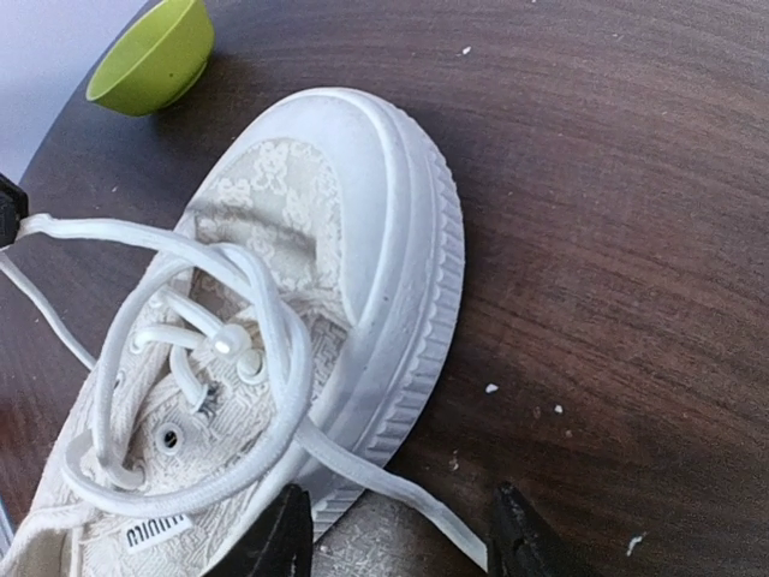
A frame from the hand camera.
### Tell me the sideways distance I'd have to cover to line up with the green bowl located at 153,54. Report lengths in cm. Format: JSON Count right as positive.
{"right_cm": -15.0}

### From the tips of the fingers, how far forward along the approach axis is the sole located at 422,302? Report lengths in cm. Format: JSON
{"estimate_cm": 3.2}

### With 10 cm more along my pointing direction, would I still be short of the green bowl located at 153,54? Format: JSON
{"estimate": true}

